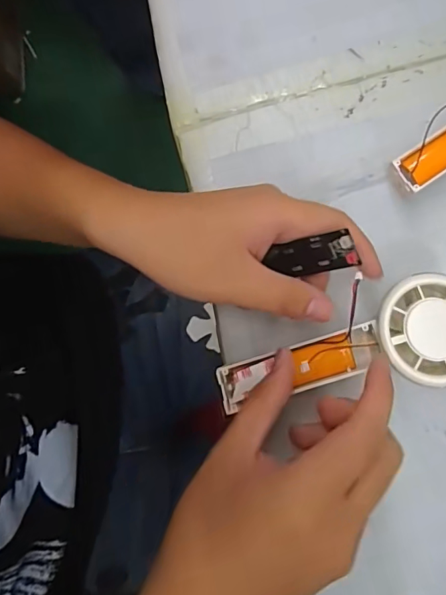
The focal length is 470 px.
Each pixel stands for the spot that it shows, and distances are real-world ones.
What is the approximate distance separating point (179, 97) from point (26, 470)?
0.938 ft

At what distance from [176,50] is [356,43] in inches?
5.47

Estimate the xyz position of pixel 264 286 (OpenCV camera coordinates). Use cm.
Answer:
(2.3, -0.7, 24.7)

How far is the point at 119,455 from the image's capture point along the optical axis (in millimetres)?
471

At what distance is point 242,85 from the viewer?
32.5 centimetres

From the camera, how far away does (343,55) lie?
314 millimetres

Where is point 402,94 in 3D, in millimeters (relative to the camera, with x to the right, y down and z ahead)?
(131, -148, 304)

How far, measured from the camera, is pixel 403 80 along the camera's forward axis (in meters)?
0.305

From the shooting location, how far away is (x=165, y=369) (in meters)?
0.493

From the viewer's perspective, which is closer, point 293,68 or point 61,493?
point 293,68

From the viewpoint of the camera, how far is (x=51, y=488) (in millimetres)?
405

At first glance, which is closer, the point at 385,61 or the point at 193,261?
the point at 193,261

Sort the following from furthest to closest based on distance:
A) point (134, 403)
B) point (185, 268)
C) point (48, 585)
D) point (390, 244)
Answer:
point (134, 403) > point (48, 585) > point (390, 244) > point (185, 268)

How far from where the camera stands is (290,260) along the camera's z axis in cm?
27.1

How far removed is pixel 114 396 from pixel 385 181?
0.320 m

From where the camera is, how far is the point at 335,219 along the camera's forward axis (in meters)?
0.253

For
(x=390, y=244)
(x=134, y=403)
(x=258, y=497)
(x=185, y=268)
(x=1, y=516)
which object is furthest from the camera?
(x=134, y=403)

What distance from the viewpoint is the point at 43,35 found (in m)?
1.027

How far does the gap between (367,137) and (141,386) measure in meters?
0.317

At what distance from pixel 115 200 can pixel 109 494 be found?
28.3 cm

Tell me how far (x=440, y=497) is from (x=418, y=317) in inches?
4.67

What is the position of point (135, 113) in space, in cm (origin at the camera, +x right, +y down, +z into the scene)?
(-21.2, -44.9, 109.9)
